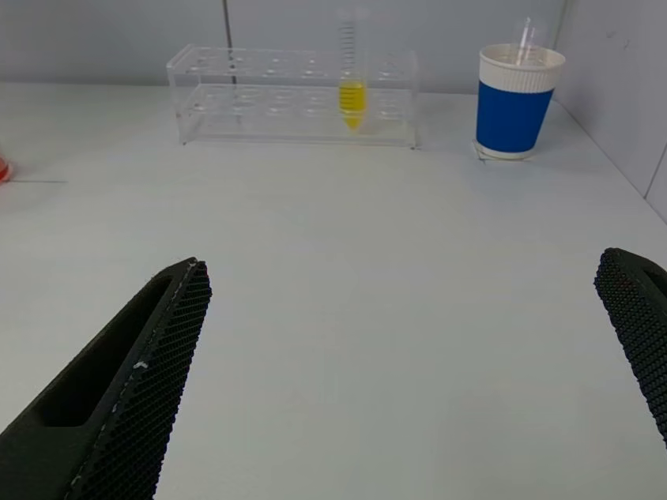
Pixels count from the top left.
<question>From this photo, how wide is the blue paper cup? Tell me briefly.</question>
<answer>The physical width of the blue paper cup comes out to 6.3cm.</answer>
<question>How long is the blue paper cup, measured along its longest visible side? Tell me briefly.</question>
<answer>At its longest, the blue paper cup measures roughly 8.9cm.</answer>
